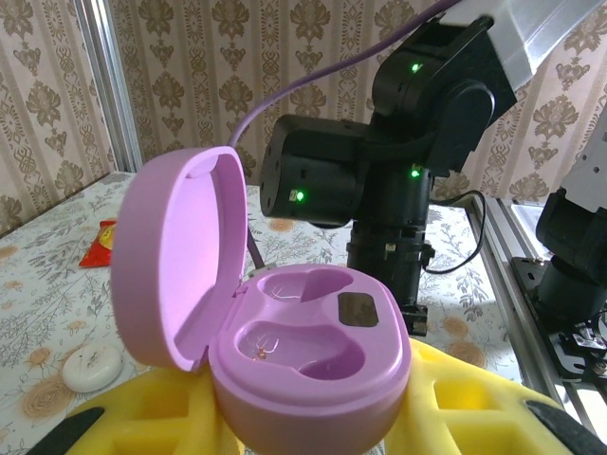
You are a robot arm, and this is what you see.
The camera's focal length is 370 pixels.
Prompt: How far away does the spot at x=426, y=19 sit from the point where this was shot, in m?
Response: About 0.255 m

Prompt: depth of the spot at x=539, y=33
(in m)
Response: About 0.223 m

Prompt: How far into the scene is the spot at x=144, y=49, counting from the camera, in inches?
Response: About 27.4 in

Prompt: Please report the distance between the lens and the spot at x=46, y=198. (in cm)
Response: About 63.8 cm

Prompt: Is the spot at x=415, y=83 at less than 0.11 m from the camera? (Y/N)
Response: N

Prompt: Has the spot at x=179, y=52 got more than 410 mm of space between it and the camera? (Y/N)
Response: Y

